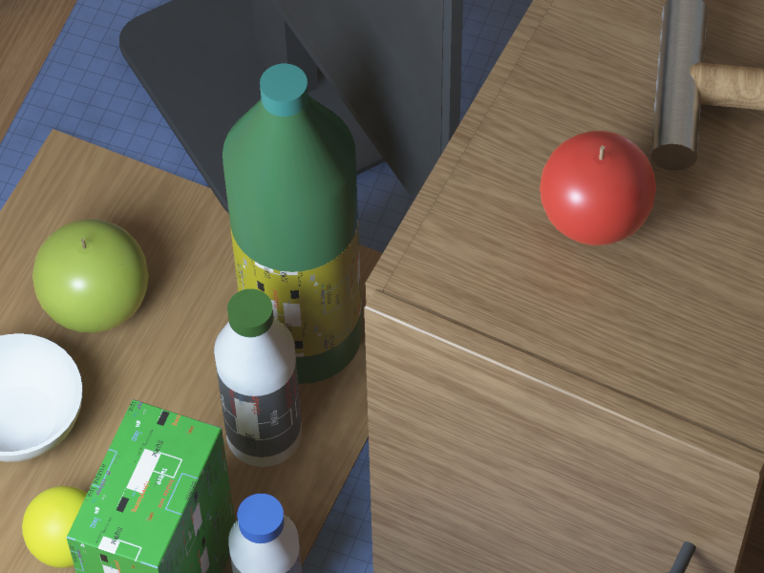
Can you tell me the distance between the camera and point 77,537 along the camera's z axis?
1522mm

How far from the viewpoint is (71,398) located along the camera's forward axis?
174.3cm

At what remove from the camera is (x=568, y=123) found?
1436 millimetres

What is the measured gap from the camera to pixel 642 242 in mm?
1392

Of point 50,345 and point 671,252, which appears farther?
point 50,345

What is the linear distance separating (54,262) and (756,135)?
55.8cm

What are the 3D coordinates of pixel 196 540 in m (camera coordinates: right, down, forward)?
(-0.122, 0.167, 1.586)

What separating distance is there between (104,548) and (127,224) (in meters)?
0.39

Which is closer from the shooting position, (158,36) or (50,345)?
(50,345)

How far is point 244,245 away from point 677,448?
1.362ft

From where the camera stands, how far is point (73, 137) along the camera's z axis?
6.187ft

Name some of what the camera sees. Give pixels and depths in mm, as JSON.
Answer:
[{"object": "bottle", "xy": [298, 219], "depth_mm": 1581}, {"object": "box", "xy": [157, 499], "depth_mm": 1535}]

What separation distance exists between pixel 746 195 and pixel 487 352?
0.610ft

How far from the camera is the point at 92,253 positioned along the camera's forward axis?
173.7 cm

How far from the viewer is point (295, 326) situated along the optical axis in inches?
66.80

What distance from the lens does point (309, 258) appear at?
5.329 ft

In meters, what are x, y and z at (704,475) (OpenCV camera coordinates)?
(0.179, 0.105, 1.341)
